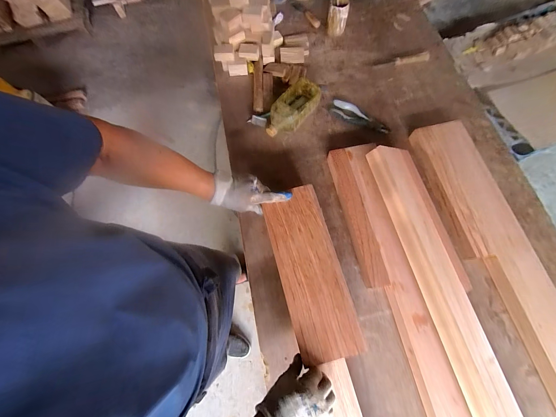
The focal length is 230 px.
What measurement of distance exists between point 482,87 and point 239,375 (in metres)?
2.145

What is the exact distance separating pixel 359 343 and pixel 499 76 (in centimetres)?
186.8

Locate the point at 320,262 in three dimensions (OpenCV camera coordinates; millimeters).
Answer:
(96, 122, 523)

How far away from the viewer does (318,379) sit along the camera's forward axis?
0.434 meters

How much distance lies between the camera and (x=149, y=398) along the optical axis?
22.1 centimetres

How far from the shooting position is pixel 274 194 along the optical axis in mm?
553

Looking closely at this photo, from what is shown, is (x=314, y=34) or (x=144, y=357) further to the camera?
(x=314, y=34)

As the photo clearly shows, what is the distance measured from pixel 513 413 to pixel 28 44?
3164mm

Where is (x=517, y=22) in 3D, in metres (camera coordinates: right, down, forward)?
(1.583, -1.230, 1.542)

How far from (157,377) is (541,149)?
1949mm

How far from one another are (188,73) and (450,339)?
2176 mm

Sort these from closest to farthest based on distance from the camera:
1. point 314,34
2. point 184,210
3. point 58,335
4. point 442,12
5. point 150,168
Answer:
1. point 58,335
2. point 150,168
3. point 314,34
4. point 184,210
5. point 442,12

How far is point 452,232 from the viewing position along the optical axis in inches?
23.68

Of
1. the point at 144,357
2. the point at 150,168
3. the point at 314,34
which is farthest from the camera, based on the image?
the point at 314,34

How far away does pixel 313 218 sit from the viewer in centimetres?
55.7

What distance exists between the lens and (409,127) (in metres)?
0.750

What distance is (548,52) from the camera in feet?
4.830

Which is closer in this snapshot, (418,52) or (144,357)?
(144,357)

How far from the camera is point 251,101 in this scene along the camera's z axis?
765mm

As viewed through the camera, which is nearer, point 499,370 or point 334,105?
point 499,370

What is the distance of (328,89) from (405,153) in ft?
1.116

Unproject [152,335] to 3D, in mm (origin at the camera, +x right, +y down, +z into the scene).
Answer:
(-137, 138, 254)

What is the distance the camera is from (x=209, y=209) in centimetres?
141.9
